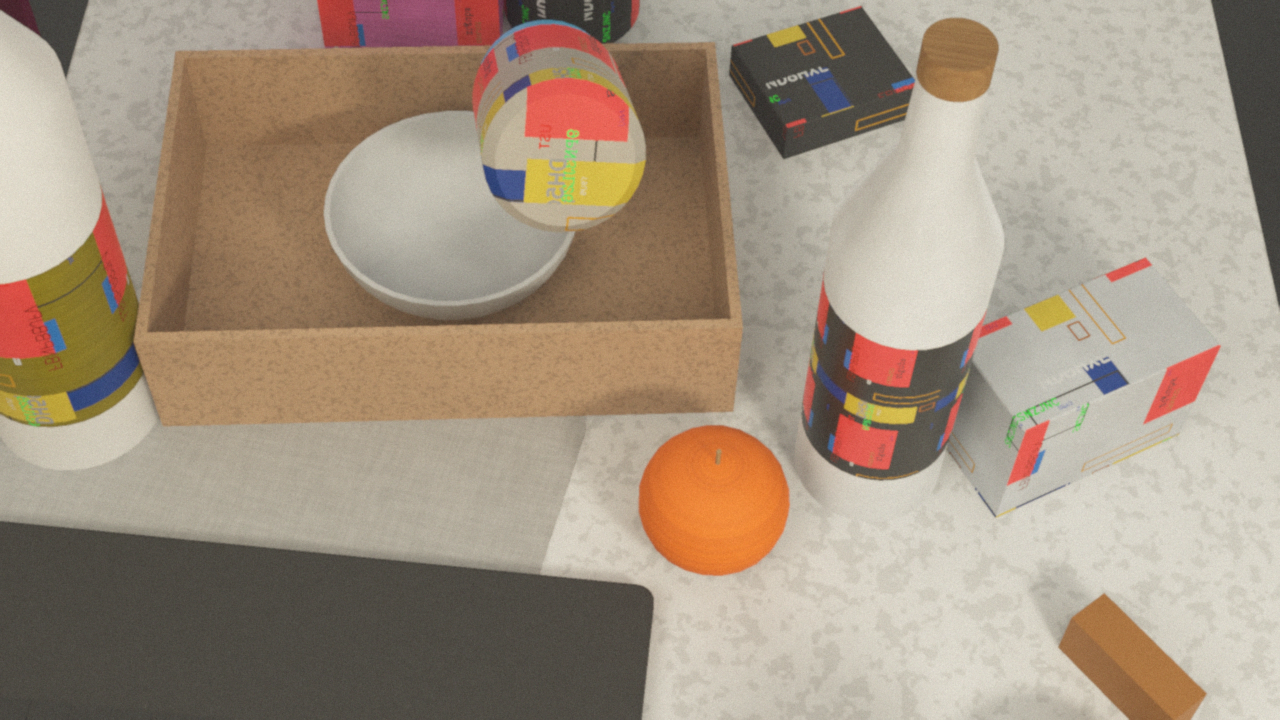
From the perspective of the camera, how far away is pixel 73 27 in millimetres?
2165

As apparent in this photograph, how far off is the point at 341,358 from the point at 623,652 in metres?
0.204

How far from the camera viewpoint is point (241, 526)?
92.9 centimetres

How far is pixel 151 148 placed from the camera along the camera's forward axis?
1.079m

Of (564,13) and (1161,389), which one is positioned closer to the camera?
(1161,389)

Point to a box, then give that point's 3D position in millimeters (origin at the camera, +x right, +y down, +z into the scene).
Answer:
(1078,385), at (213, 12, 894)

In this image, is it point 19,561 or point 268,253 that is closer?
point 19,561

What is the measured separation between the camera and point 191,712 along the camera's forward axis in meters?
0.857

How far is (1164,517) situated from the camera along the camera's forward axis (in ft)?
3.105

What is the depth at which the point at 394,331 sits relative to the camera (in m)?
0.910

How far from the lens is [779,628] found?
904mm

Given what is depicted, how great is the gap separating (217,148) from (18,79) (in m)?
0.311

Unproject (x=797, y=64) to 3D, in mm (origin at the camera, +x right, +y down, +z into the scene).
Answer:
(94, -176, 1092)

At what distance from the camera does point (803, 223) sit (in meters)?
1.056

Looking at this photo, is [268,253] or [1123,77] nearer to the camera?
[268,253]

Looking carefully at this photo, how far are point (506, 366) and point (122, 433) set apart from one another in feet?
0.657

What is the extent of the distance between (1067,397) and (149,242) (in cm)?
46.7

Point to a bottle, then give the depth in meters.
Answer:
(904, 295), 0.790 meters

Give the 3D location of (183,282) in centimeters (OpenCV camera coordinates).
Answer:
(-24.8, -4.2, 99.8)
